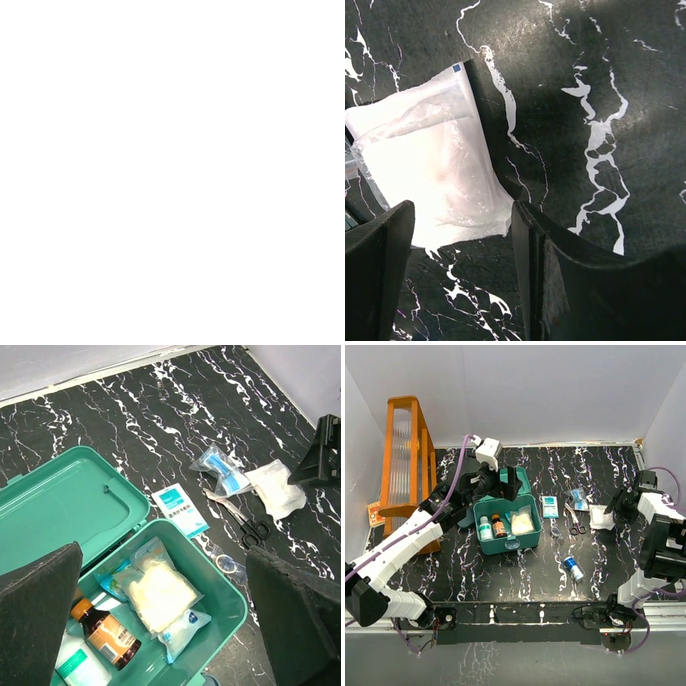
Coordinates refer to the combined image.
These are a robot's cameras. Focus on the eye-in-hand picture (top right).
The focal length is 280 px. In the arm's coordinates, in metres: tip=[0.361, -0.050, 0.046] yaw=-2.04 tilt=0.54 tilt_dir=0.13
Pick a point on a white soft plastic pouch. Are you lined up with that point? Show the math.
White soft plastic pouch: at (431, 170)
Where the gripper would land: (473, 187)
Offset right in the picture: about -0.026 m
Offset up in the picture: about 0.008 m
Picture right, in the arm's axes = (cos(yaw), sin(yaw)) = (cos(-2.04), sin(-2.04)) = (-0.452, -0.892)
Picture up, in the arm's axes = (-sin(yaw), cos(yaw)) = (0.892, -0.452)
Move = offset right * picture right + offset up * picture up = -0.026 * (-0.452, -0.892) + 0.008 * (0.892, -0.452) = (0.019, 0.020) m
Target = tip + move = (0.361, -0.050) + (0.019, 0.020) = (0.380, -0.030) m
Length of the move = sqrt(0.019^2 + 0.020^2) = 0.028 m
Lined up (within 0.02 m)? 0.028 >= 0.02, so no
